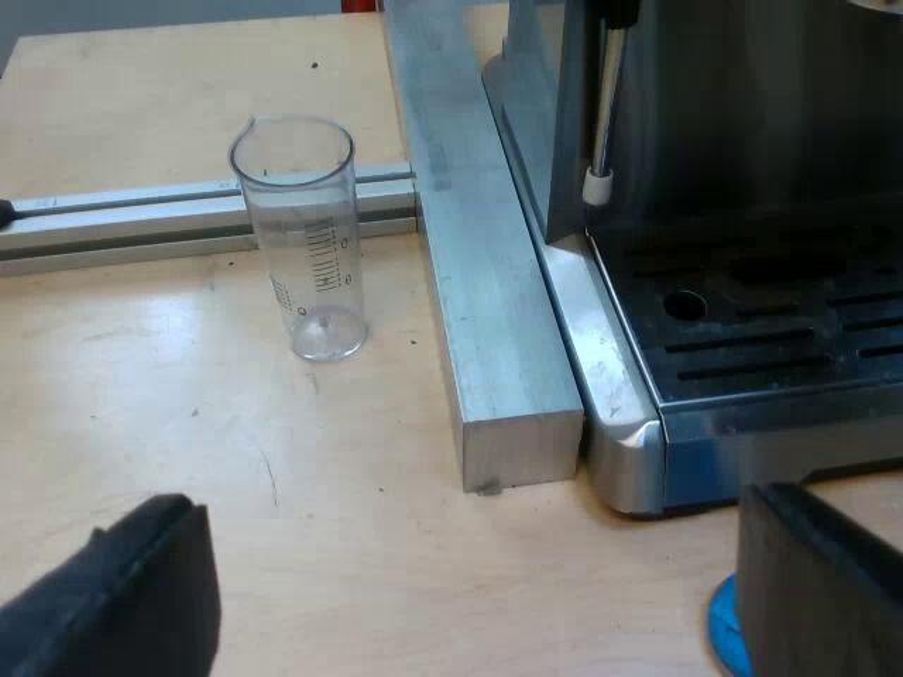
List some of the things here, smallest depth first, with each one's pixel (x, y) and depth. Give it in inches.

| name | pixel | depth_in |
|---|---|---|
| blue round object | [725, 639] | 12.7 |
| metal bar | [514, 397] | 13.8 |
| clear plastic measuring cup | [297, 175] | 15.6 |
| silver espresso machine | [710, 192] | 15.9 |
| metal bar | [171, 229] | 18.6 |
| metal bar | [377, 172] | 19.3 |

